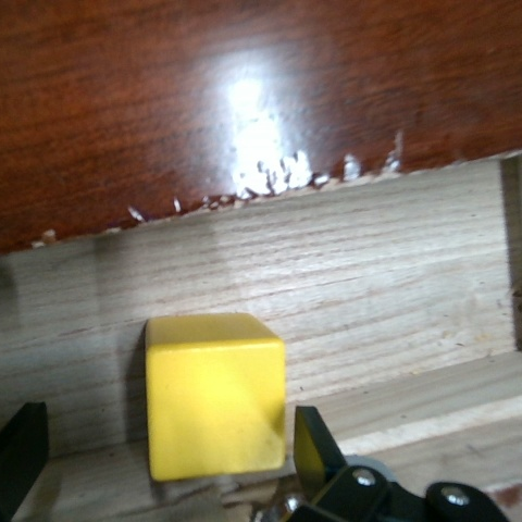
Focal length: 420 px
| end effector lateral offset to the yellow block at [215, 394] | 1.5 centimeters right |
